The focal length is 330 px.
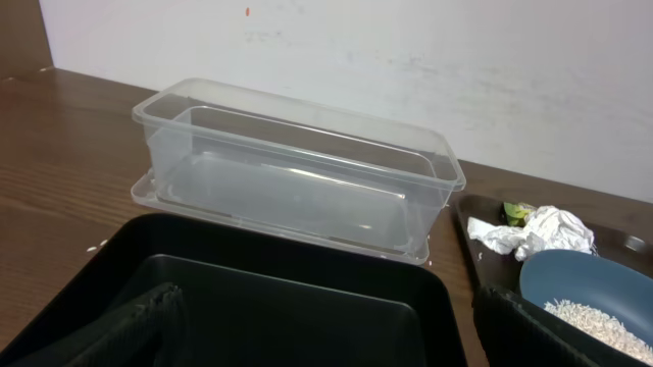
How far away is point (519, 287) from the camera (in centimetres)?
29.1

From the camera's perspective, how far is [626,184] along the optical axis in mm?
617

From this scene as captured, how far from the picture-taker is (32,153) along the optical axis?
382 millimetres

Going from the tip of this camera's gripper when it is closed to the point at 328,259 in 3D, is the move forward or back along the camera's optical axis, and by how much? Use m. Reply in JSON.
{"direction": "forward", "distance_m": 0.193}

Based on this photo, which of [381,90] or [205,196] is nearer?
[205,196]

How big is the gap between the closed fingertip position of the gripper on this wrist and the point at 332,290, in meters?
0.21

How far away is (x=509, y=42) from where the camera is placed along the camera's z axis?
51.2cm

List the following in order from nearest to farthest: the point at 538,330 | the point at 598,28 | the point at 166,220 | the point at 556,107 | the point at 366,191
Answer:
1. the point at 538,330
2. the point at 166,220
3. the point at 366,191
4. the point at 598,28
5. the point at 556,107

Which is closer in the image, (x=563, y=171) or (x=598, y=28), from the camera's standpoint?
(x=598, y=28)

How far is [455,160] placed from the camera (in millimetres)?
338

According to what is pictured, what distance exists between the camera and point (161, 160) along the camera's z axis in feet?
1.10

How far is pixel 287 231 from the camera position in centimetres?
35.0

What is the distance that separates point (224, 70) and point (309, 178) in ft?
1.17

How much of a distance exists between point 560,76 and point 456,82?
0.537ft

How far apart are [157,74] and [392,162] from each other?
1.506ft

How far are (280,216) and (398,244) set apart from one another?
131 millimetres

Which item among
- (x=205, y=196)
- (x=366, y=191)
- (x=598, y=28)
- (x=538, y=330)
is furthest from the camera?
(x=598, y=28)

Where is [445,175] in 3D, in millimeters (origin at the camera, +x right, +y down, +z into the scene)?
(116, -9, 331)

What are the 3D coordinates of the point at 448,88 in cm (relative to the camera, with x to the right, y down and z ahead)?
(20.1, -16.2, 55.6)

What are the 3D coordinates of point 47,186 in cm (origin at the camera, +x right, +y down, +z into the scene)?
(-29.4, 0.2, 34.2)

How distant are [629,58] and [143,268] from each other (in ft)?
2.35

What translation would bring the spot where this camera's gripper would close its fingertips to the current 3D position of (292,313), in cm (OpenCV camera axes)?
(-2.9, 7.2, 17.7)

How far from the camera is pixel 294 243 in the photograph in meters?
0.28

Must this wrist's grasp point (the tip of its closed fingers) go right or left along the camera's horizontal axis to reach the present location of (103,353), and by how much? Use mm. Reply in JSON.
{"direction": "left", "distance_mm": 43}

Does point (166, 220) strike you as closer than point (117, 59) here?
Yes

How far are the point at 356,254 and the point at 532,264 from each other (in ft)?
0.59

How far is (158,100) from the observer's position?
334 millimetres
